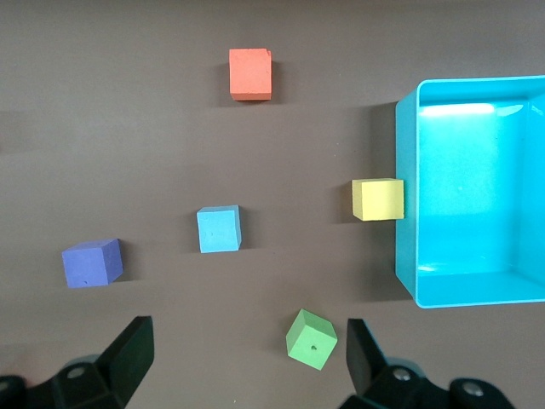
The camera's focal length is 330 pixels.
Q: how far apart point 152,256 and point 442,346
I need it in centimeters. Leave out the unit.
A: 54.3
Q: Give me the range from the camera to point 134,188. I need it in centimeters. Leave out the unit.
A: 54.4
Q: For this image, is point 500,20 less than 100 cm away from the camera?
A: Yes
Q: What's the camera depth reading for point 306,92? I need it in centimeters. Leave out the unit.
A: 53.1
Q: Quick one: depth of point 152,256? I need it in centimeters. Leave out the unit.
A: 56.1
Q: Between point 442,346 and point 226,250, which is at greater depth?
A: point 442,346
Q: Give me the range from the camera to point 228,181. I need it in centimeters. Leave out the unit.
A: 54.8
